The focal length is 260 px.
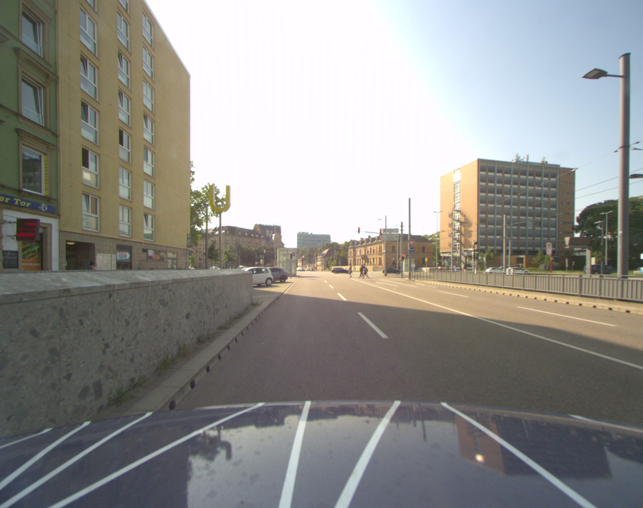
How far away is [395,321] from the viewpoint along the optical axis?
754 cm

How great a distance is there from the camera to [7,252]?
36.1 ft

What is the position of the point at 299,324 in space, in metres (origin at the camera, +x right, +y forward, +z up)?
(-0.65, 7.38, -2.01)

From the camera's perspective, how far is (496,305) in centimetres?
1095

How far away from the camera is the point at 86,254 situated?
52.3ft

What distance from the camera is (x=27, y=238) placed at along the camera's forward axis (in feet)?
36.3

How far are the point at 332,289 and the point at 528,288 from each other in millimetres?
10374

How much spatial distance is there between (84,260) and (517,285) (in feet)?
83.6

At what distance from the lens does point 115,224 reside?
56.9ft

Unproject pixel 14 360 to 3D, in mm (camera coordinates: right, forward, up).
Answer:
(-2166, 1711, -750)

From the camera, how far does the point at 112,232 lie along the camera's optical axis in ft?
56.1

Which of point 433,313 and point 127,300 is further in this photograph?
point 433,313

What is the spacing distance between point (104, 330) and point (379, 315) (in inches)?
288

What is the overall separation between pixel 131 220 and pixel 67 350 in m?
21.0

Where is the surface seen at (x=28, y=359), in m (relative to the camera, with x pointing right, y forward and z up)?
(-2.19, 1.81, -0.79)

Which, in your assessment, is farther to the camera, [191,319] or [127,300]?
[191,319]

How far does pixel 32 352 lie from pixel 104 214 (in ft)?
62.4

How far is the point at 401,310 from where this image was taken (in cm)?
938

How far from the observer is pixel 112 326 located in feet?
8.72

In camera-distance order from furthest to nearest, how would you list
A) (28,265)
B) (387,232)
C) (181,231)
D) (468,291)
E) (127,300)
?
(387,232)
(181,231)
(468,291)
(28,265)
(127,300)

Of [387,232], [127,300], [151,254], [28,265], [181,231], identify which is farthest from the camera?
[387,232]

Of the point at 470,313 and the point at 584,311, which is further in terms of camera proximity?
the point at 584,311

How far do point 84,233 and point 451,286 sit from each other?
2436 centimetres
